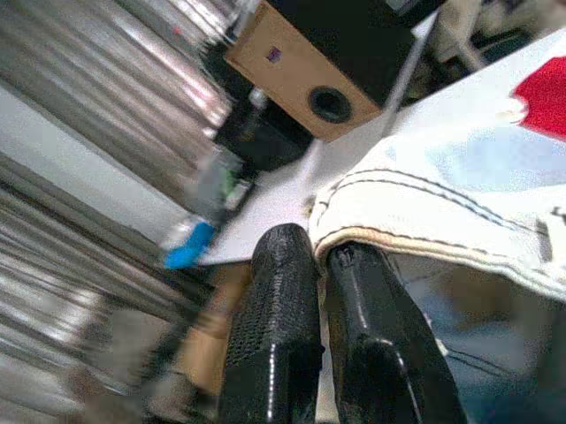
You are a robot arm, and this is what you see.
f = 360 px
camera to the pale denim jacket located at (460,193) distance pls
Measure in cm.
Roughly 9.7 cm.
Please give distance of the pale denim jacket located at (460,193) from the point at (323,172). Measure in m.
Around 0.773 m, point to point.
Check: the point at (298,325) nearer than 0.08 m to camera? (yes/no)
yes
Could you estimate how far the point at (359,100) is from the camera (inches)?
Maybe 32.6 in.
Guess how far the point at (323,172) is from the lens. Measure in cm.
About 86.4 cm from the camera.
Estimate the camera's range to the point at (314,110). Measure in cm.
Somewhere near 90.3 cm.
